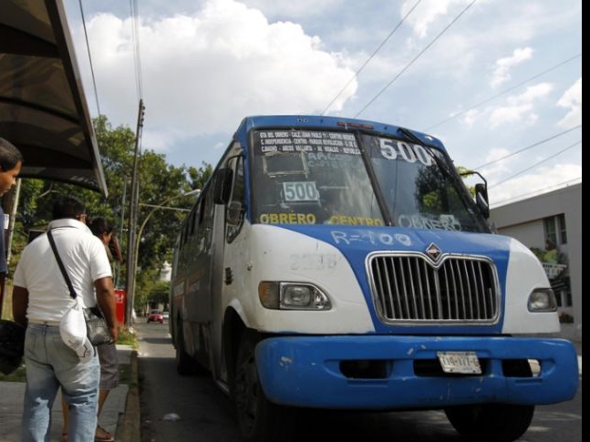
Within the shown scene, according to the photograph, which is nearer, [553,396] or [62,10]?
[553,396]

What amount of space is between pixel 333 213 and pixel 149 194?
35828mm

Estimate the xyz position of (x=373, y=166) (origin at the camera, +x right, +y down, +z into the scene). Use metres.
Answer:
(0.67, -0.47, 5.24)

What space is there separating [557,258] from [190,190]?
929 inches

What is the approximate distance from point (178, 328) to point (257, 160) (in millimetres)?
5750

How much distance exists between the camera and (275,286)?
409 centimetres

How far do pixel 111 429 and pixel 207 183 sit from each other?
3813mm

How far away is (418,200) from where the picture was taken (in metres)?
5.17

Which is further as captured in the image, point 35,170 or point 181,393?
point 35,170

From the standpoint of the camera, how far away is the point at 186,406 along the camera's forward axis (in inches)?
283

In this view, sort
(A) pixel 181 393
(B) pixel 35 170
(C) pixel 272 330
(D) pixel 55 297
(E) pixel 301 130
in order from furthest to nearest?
(B) pixel 35 170
(A) pixel 181 393
(E) pixel 301 130
(C) pixel 272 330
(D) pixel 55 297

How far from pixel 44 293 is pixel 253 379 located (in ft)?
5.49

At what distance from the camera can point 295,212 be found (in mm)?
4758

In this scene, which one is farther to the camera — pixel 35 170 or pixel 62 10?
pixel 35 170

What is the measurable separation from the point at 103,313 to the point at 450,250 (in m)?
2.40

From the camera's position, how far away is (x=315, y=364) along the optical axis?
381cm

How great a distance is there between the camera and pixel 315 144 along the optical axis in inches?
208

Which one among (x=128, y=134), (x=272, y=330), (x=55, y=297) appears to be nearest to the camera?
(x=55, y=297)

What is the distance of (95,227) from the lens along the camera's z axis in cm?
543

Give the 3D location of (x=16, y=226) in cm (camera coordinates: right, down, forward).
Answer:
(-1484, 29, 3231)

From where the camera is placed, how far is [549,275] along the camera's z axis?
1012 inches

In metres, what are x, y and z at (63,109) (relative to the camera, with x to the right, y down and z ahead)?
(-3.23, -1.55, 8.46)

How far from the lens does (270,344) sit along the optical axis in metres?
3.90
